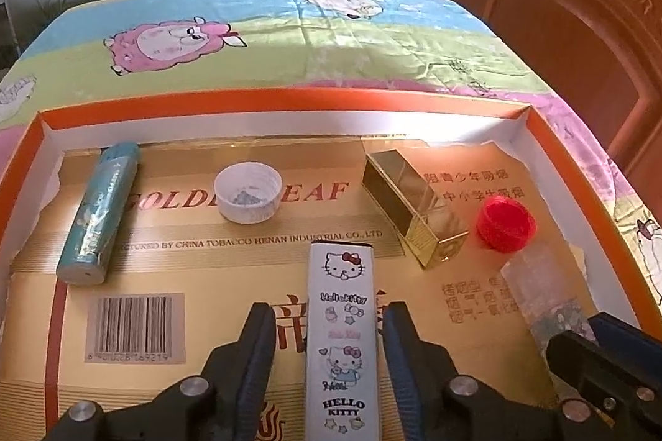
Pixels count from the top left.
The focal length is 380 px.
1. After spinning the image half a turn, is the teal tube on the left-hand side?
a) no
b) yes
a
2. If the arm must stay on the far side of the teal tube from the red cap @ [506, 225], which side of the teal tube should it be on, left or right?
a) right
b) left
b
